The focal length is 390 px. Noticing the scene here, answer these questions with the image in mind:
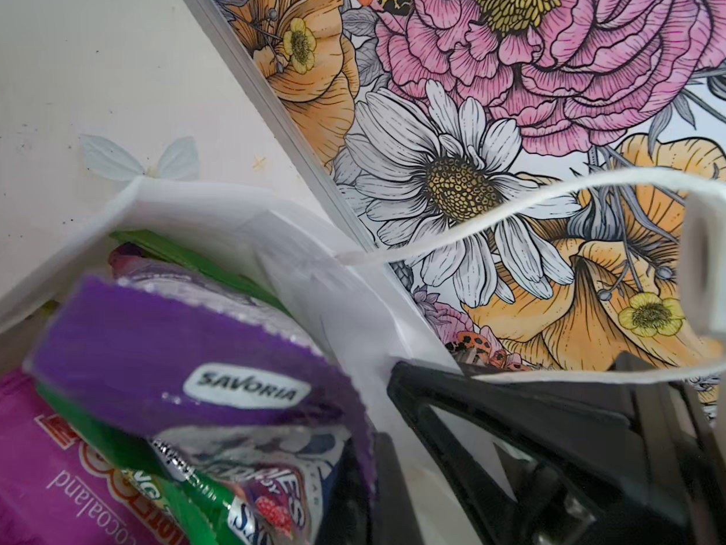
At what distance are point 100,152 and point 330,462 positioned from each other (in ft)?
1.26

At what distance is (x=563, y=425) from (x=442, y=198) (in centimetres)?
42.4

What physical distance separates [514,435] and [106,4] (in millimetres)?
537

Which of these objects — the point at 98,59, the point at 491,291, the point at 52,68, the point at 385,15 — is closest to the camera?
the point at 52,68

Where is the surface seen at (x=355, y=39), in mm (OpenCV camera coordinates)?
(-10, -278, 476)

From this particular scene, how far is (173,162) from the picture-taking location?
16.09 inches

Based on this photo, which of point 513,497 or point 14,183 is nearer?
point 513,497

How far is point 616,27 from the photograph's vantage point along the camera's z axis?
0.33m

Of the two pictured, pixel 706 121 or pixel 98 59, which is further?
pixel 98 59

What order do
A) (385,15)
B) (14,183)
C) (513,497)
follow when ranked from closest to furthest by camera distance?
(513,497) < (14,183) < (385,15)

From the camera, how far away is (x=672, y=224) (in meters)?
0.39

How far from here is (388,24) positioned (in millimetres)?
442

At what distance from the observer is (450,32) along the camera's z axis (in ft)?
1.34

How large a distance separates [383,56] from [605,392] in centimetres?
44.6

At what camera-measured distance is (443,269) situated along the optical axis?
22.68 inches

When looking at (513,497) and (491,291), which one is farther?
(491,291)

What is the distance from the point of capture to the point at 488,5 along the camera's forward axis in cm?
37.6

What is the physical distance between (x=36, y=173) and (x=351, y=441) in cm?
37.8

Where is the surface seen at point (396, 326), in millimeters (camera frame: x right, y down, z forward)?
(13, 19, 150)

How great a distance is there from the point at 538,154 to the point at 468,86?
4.24 inches

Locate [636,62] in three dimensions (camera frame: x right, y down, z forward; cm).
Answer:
(25.0, -17.9, 33.6)

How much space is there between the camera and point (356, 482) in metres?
0.08

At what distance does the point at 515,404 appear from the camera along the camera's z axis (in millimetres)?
134
